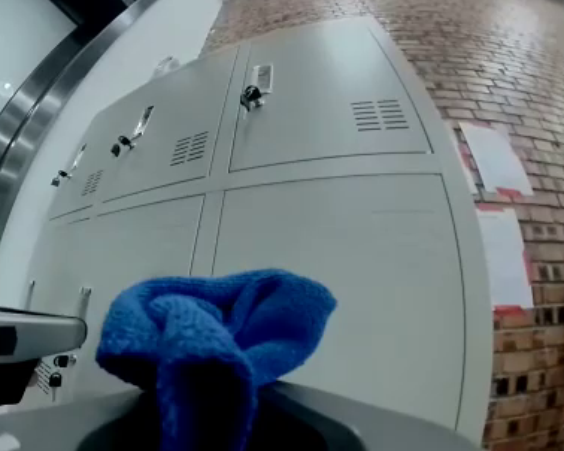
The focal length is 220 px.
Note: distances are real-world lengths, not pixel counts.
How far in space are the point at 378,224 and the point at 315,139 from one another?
0.467 feet

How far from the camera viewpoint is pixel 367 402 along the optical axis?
164 mm

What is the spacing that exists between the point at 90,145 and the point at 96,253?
44.7cm

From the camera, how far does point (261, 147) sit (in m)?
0.322

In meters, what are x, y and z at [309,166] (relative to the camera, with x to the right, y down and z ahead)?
(0.035, -0.073, 0.287)

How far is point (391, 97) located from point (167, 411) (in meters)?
0.412

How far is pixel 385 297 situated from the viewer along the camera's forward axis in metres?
0.203

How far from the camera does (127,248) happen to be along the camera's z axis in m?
0.300

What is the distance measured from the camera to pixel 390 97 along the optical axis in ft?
1.034

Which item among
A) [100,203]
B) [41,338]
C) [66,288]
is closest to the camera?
[41,338]

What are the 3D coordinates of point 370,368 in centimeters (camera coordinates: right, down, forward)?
(8.5, 12.2, 17.7)

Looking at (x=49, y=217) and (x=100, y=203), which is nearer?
(x=100, y=203)

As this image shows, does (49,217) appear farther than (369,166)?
Yes

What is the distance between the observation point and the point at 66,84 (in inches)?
21.52

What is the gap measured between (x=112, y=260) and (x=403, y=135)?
46.2 centimetres

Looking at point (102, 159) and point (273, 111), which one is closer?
point (273, 111)

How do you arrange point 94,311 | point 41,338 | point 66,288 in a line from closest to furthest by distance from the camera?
1. point 41,338
2. point 94,311
3. point 66,288

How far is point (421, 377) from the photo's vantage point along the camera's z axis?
0.165 m

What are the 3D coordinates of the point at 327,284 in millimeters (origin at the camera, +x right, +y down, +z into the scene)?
(46, 57, 219)

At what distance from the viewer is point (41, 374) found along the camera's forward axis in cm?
22.6

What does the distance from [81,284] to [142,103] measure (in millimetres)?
507

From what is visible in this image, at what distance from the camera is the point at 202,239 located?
274 mm

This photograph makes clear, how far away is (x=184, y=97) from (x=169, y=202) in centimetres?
29.6
